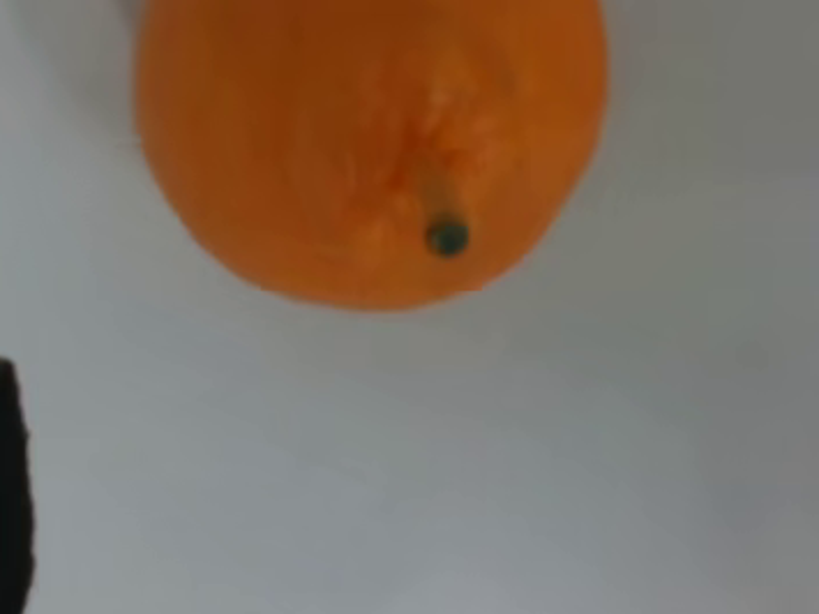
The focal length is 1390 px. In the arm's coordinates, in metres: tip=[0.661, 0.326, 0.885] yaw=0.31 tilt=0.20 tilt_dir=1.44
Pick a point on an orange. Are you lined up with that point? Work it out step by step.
Orange: pixel (374, 49)
Going straight down, the gripper lands at: (397, 213)
Offset right in the image ~ -0.003 m
Offset up in the image ~ 0.021 m
Image right, in the arm's axes = (cos(yaw), sin(yaw)) = (cos(0.31), sin(0.31)) = (0.952, 0.305)
Image up, in the arm's axes = (-sin(yaw), cos(yaw)) = (-0.305, 0.952)
Move = offset right * image right + offset up * image up = -0.003 * (0.952, 0.305) + 0.021 * (-0.305, 0.952) = (-0.009, 0.019) m
Goal = tip + move = (0.661, 0.326) + (-0.009, 0.019) = (0.652, 0.345) m
Distance to move = sqrt((-0.009)**2 + 0.019**2) = 0.021 m
Lined up (within 0.02 m)? 0.021 >= 0.02, so no
